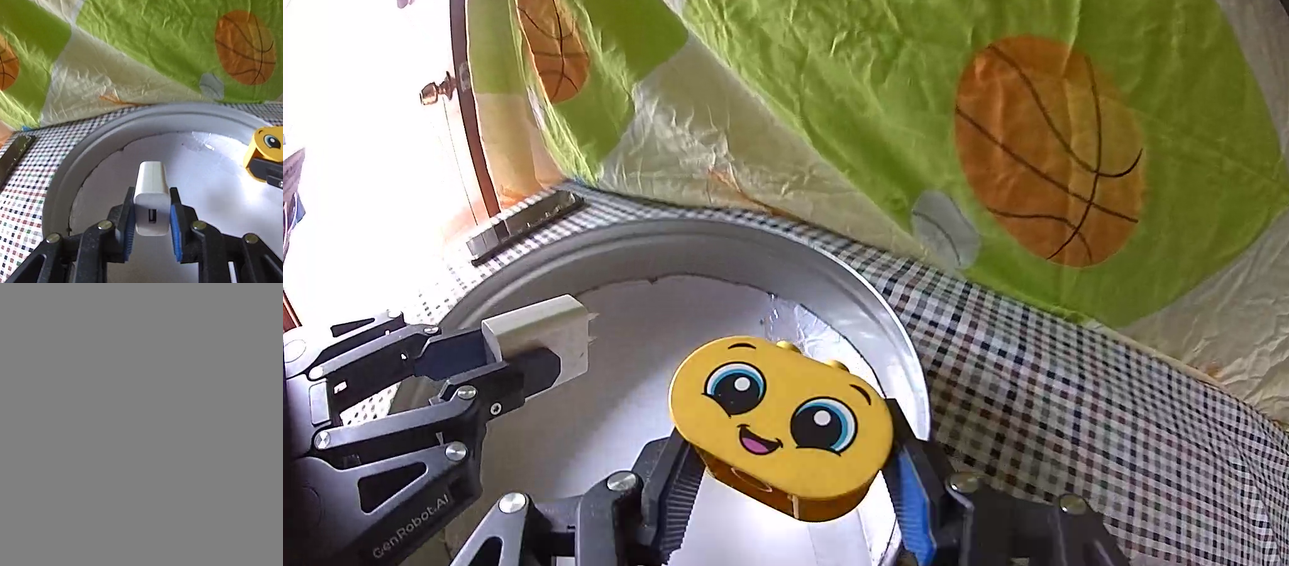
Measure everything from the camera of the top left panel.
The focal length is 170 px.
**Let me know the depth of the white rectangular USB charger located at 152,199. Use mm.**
Around 97 millimeters

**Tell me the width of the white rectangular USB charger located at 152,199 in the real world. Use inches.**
Around 0.9 inches

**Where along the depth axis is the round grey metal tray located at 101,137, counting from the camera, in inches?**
Around 8.3 inches

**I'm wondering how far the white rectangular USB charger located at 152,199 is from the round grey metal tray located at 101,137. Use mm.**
Around 139 millimeters

